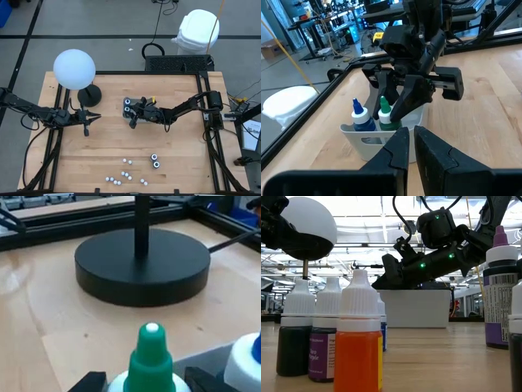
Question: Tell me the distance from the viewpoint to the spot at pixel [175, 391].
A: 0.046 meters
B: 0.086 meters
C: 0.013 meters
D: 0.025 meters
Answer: B: 0.086 meters

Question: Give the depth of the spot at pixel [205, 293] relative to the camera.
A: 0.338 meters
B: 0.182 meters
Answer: A: 0.338 meters

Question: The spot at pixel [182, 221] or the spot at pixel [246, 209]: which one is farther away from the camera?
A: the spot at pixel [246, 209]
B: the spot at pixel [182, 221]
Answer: A: the spot at pixel [246, 209]

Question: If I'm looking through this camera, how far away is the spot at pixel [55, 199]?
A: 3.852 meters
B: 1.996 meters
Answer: B: 1.996 meters

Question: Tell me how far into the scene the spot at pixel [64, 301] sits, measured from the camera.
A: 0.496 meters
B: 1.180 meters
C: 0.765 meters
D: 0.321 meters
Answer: D: 0.321 meters

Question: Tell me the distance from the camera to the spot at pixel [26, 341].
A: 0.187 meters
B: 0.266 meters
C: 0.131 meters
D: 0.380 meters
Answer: B: 0.266 meters

